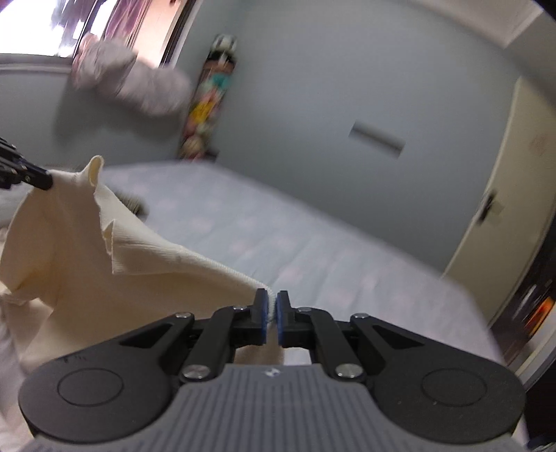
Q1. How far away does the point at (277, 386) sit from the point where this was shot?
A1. I'd estimate 2.0 inches.

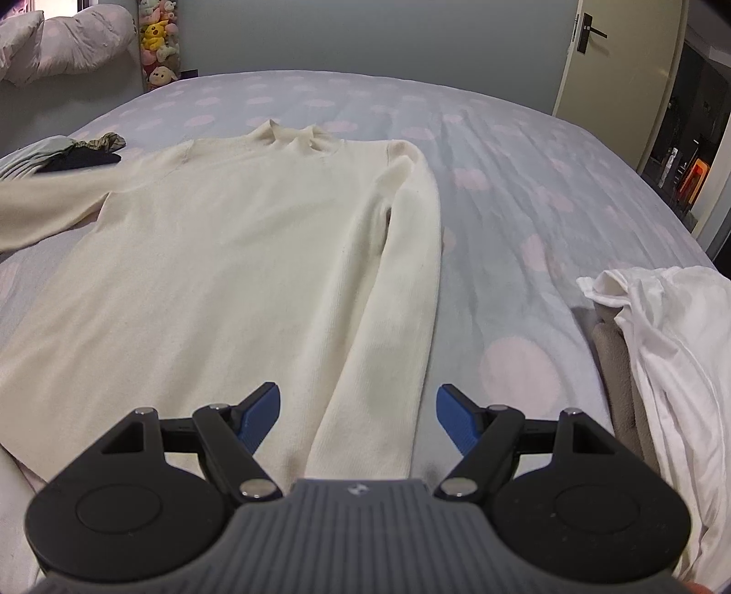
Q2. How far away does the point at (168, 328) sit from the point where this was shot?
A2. I'd estimate 9.2 inches.

